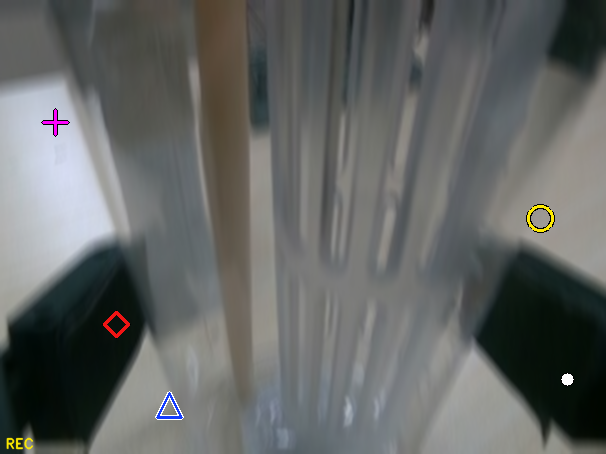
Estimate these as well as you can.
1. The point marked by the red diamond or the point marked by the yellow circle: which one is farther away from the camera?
the point marked by the yellow circle
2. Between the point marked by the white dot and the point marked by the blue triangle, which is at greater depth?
the point marked by the blue triangle
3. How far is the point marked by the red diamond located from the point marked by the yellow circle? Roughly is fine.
250 mm
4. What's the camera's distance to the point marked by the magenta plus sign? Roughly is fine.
353 mm
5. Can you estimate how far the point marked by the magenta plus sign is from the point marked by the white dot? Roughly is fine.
405 mm
